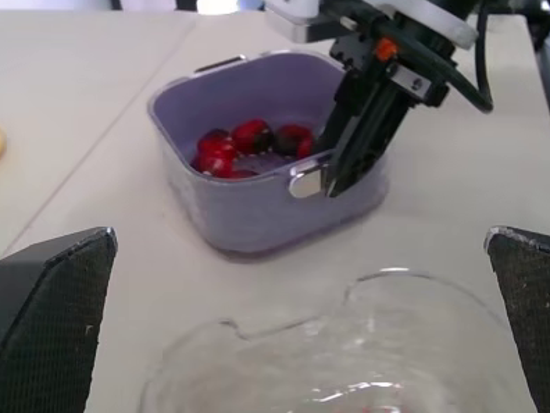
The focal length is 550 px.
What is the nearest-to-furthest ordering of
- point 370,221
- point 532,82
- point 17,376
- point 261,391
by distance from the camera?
point 17,376 → point 261,391 → point 370,221 → point 532,82

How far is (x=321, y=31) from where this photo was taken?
0.856 ft

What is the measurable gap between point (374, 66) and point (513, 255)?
0.206 m

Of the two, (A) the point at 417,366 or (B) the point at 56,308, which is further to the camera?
(A) the point at 417,366

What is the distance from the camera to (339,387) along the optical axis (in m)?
0.284

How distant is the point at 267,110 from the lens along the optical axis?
448 millimetres

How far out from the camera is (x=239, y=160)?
1.352 feet

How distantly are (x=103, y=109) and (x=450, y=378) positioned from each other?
401mm

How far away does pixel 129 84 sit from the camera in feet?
1.853

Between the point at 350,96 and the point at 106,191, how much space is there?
221 millimetres

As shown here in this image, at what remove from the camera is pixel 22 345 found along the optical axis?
0.207ft

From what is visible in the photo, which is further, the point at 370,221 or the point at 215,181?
the point at 370,221

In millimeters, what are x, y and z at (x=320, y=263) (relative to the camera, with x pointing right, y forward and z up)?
(29, 353, -36)

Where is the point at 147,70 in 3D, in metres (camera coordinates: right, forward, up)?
(-0.139, 0.589, 0.148)

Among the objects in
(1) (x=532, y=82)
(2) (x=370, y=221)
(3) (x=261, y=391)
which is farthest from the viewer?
(1) (x=532, y=82)

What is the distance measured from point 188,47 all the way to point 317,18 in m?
0.410

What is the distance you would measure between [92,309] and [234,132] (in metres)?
0.345

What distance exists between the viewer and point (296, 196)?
31.4cm

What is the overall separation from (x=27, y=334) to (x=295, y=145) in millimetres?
359

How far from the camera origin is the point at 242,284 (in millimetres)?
344

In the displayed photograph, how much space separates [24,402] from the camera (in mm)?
63

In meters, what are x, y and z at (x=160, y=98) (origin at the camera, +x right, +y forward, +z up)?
(-0.082, 0.386, 0.077)

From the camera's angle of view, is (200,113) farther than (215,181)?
Yes
